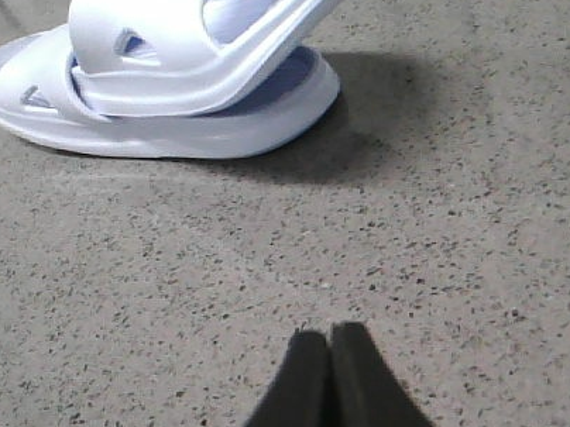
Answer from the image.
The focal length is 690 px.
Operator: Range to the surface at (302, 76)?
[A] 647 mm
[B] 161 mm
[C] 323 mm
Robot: [C]
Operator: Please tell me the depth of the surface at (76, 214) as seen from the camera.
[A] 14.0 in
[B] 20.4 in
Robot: [A]
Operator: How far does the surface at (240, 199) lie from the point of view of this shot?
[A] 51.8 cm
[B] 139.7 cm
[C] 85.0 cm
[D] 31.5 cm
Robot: [D]
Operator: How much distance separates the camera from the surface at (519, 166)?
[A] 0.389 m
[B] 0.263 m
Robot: [B]
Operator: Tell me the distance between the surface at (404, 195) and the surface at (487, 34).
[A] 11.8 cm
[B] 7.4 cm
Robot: [A]
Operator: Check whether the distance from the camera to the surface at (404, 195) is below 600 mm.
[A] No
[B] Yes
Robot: [B]
